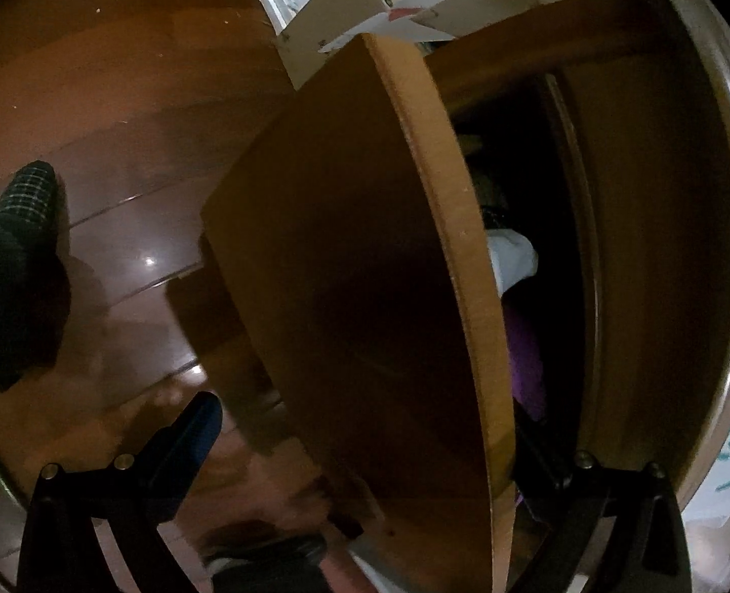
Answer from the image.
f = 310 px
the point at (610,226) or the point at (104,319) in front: the point at (610,226)
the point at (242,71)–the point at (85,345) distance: 46.7 centimeters
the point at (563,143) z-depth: 10.1 centimeters
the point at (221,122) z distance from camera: 37.3 centimeters
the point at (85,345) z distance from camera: 26.7 centimeters
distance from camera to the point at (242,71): 38.2 centimeters
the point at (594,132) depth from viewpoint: 8.7 centimeters
